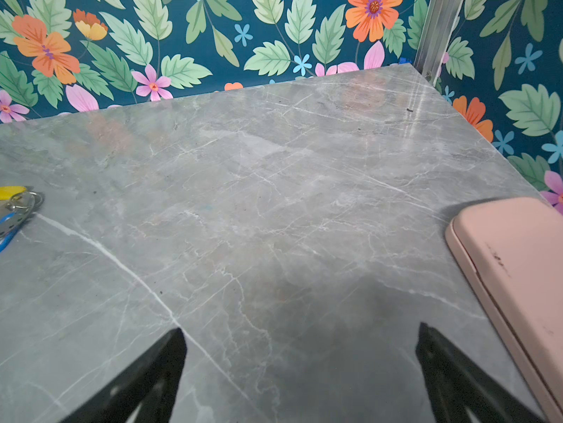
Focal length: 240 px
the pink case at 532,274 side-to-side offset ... 14.3 centimeters right
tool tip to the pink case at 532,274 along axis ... 4.8 centimeters
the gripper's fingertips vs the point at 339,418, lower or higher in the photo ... higher
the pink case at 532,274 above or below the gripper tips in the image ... above
